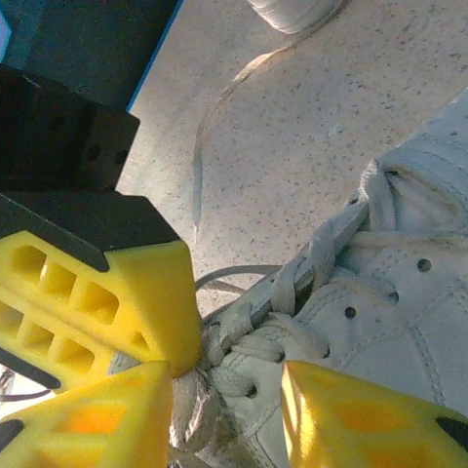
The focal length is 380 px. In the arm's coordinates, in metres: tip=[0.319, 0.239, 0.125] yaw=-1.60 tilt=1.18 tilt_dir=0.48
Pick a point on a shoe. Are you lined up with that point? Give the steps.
Shoe: pixel (405, 296)
Spot straight below the gripper: (440, 401)
Error right in the picture ~ 0.026 m (as if seen from straight overhead; perspective puts the point's pixel left of the landing spot)
Error up in the picture ~ 0.024 m
Picture right, in the arm's axes = (cos(yaw), sin(yaw)) = (cos(-1.60), sin(-1.60)) = (-0.029, -1.000)
Picture up, in the arm's axes = (-sin(yaw), cos(yaw)) = (1.000, -0.029)
Move = error right * picture right + error up * picture up = 0.026 * (-0.029, -1.000) + 0.024 * (1.000, -0.029) = (0.023, -0.027) m
Target = tip + move = (0.319, 0.239) + (0.023, -0.027) = (0.342, 0.212) m
Length of the move = sqrt(0.023**2 + (-0.027)**2) = 0.035 m
Lined up (within 0.02 m)? 0.035 >= 0.02, so no
